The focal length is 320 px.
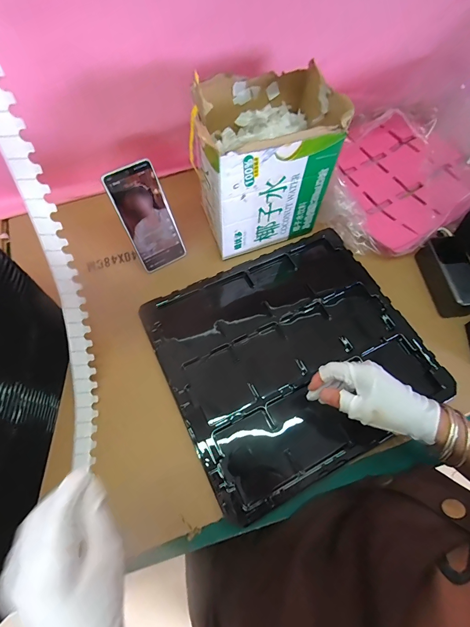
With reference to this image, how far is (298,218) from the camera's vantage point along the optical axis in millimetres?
553

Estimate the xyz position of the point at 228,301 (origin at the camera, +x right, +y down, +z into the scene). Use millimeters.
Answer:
(-15, -27, 740)

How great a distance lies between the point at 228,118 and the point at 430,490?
52.9 centimetres

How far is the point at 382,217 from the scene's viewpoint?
0.623 meters

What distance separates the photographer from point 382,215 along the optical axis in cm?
62.4

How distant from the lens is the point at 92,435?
442 mm

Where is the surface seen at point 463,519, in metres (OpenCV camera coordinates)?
(0.181, 0.163, 0.257)

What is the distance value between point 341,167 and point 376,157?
10.4 centimetres

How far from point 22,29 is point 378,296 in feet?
2.681

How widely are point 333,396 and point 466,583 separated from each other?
0.191m

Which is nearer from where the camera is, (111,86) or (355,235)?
(355,235)

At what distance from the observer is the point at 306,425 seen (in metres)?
0.527

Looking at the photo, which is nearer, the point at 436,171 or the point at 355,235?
the point at 355,235

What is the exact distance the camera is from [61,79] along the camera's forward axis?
0.648m

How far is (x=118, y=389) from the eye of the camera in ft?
1.551

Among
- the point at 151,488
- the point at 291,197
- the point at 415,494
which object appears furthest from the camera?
the point at 291,197

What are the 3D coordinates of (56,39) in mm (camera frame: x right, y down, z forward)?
(-350, -535, 631)

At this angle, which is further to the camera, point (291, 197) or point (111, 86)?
point (111, 86)

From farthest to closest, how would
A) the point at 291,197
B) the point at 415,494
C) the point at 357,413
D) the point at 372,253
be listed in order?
the point at 372,253
the point at 291,197
the point at 357,413
the point at 415,494

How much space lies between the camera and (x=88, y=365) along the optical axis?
445 millimetres

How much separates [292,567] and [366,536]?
0.316ft

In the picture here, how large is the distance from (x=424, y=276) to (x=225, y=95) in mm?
440

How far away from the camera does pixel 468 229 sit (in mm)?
581
